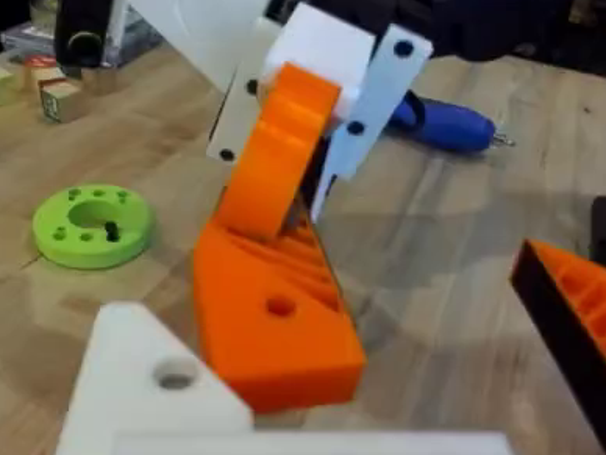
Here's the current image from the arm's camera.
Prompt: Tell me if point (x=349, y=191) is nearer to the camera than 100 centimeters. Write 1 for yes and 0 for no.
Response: 1

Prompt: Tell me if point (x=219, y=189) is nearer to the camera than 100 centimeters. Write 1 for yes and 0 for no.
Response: 1

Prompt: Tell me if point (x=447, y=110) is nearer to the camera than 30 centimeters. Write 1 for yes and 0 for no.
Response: 0

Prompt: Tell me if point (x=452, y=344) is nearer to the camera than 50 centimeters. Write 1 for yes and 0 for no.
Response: 1

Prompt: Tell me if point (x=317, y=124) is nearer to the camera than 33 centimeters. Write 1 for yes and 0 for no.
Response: 1

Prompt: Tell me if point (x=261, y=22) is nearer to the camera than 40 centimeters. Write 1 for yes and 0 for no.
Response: 1

